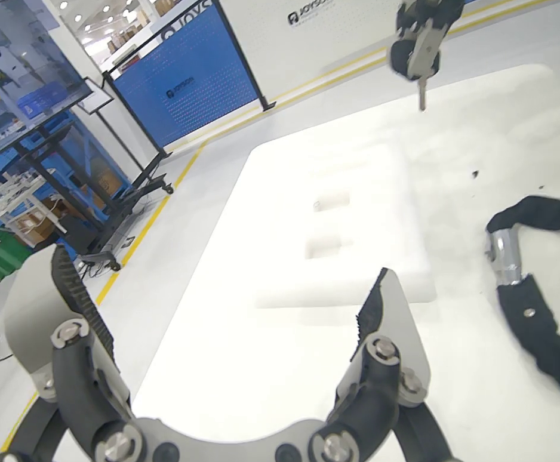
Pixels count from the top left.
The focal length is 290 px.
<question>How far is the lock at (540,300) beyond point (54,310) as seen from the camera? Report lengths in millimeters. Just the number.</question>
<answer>170</answer>
